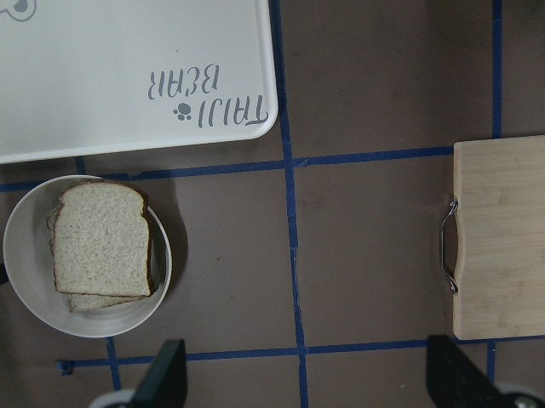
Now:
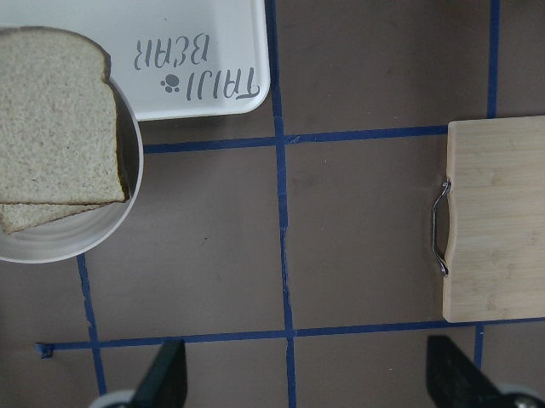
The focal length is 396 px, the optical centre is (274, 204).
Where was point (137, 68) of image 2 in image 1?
[151, 98]
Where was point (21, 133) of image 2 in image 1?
moved
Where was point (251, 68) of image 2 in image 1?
[259, 95]
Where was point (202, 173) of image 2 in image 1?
[214, 196]
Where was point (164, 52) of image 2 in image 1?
[176, 82]
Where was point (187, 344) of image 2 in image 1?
[202, 362]
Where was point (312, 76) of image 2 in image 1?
[319, 102]
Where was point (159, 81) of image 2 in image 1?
[172, 109]
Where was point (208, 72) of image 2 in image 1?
[218, 100]
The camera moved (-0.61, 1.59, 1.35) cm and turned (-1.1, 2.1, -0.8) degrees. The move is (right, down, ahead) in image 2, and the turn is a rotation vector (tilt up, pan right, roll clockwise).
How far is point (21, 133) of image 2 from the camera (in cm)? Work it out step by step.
Same point in image 1: it moved, so can't triangulate
Depth ≈ 27.4 cm
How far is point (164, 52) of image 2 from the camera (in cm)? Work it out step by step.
Same point in image 1: (176, 82)
Lens distortion: small
Corrected for the turn = (176, 82) rotated by (1.1, -2.1, 0.8) degrees = (162, 71)
Parallax in y = 71 - 52 = 19 px
Pixels from centre = 71 - 204 = -133 px
Depth = (focal length · move down - pixels from centre · move ahead) / parallax = (396 · 1.59 - (-133) · 1.35) / 19 = (629.64 - (-179.55)) / 19 = 809.19 / 19 = 42.6 cm
